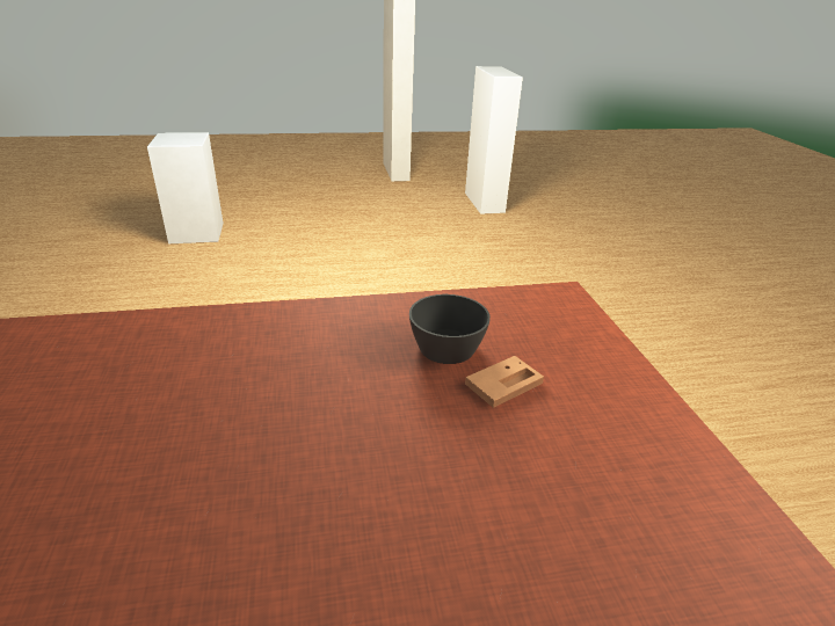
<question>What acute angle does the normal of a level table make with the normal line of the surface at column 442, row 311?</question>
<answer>roughly 74°</answer>
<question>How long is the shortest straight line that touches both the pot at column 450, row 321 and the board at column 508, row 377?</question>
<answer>roughly 4.1 centimeters</answer>
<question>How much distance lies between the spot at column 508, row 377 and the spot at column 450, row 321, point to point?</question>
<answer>roughly 18.0 centimeters</answer>
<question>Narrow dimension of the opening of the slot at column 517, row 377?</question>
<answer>roughly 2.3 centimeters</answer>
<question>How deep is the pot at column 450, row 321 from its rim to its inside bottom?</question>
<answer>roughly 6.5 centimeters</answer>
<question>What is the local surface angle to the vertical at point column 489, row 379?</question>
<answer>roughly 90°</answer>
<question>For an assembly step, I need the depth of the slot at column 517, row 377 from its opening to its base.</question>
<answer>roughly 1.2 centimeters</answer>
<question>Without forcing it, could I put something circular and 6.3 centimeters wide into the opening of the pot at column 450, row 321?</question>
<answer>yep</answer>
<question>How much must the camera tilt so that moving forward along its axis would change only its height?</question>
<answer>roughly 58°</answer>
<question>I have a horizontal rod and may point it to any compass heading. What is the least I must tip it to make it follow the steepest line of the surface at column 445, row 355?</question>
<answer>roughly 70°</answer>
